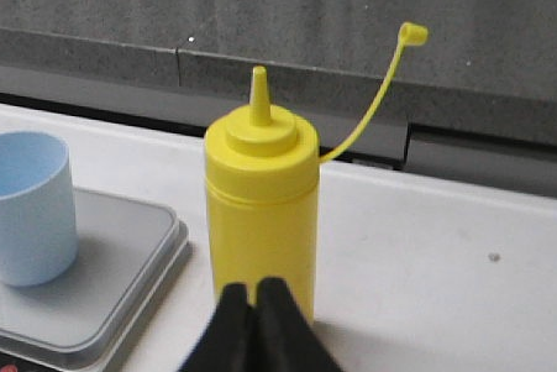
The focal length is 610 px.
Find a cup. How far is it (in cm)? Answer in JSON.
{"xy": [0, 199], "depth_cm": 35.4}
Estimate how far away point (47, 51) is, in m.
0.641
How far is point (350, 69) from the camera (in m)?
0.542
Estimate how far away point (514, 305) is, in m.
0.439
